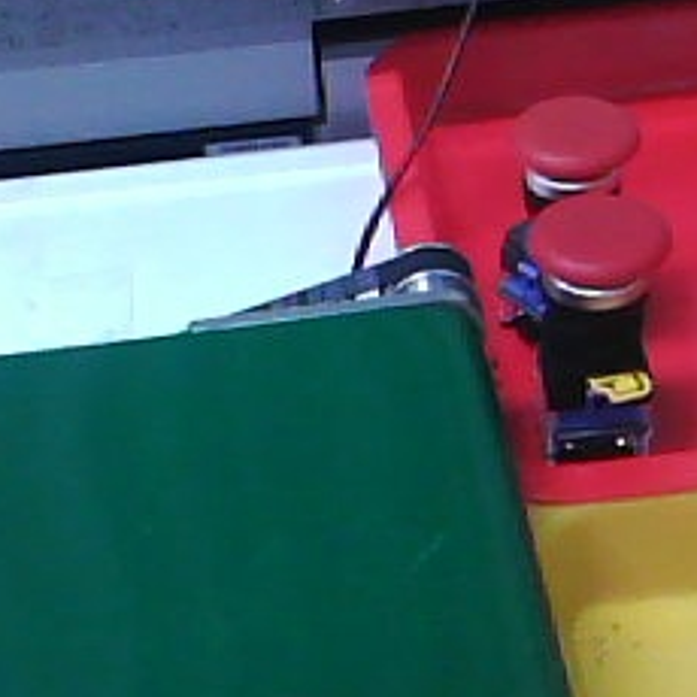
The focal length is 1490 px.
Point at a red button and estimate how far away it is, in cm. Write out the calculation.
Position in the image: (598, 240)
Edges: (528, 242), (671, 242)
Size in pixels = 671 - 528 = 143 px
True size ≈ 3.7 cm
Distance from the camera = focal length * true size / size in pixels = 1490 * 3.7 / 143 = 38.6 cm
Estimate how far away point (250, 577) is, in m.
0.339
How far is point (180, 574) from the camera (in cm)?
34.1
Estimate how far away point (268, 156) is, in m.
0.590
